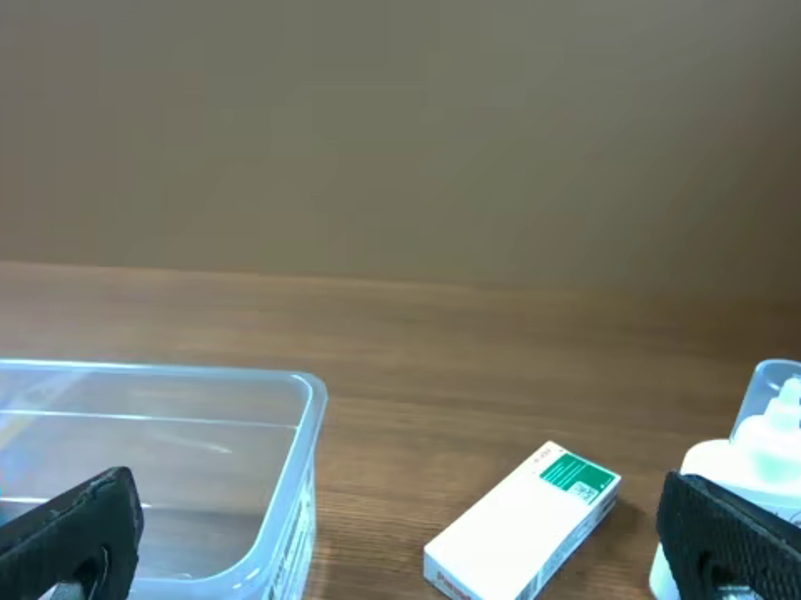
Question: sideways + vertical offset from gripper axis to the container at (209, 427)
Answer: 11.6 centimetres to the left and 12.1 centimetres down

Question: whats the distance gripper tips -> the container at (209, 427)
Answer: 24.1 centimetres

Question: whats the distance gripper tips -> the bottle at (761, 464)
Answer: 19.6 centimetres

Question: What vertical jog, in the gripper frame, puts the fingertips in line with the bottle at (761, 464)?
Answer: 8.4 centimetres down

